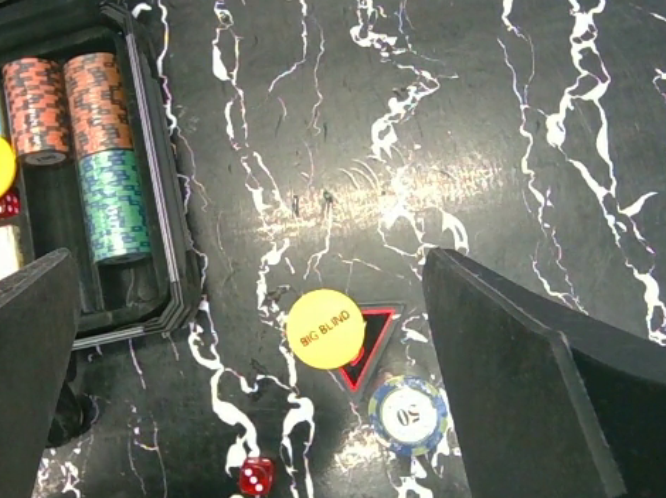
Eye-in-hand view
Give the horizontal offset in the image from the fingertips to the yellow BIG BLIND disc at pixel (323, 326).
Right: 48 millimeters.
distance from fingertips to the red die at pixel (257, 473)?
About 276 millimeters.
how far till the fingertips are even with the yellow BIG BLIND disc at pixel (323, 326)
About 93 millimeters.
